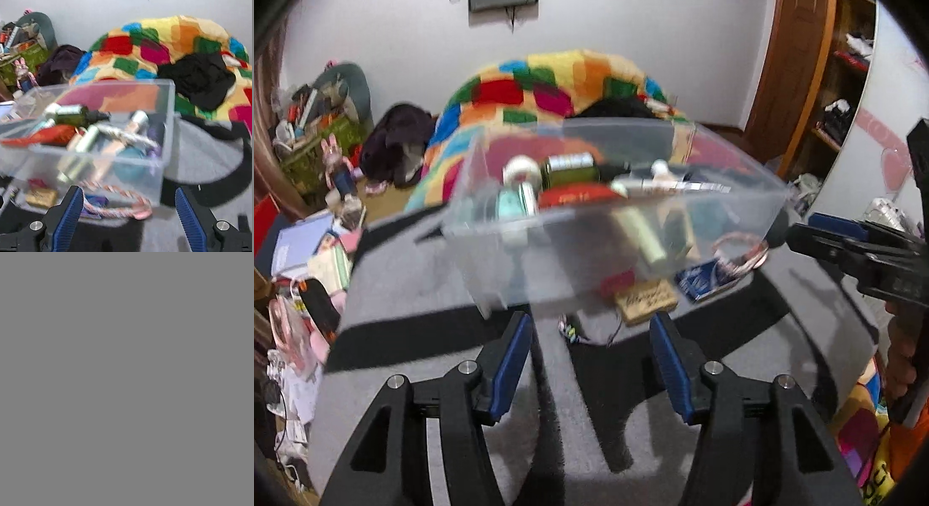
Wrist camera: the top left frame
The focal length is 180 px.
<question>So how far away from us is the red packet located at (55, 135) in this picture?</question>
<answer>22.8 centimetres.</answer>
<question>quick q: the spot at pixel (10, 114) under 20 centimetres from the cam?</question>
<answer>No.</answer>
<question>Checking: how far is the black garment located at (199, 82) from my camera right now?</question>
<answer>59.8 centimetres.</answer>
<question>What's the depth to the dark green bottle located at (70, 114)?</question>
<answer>28.5 centimetres.</answer>
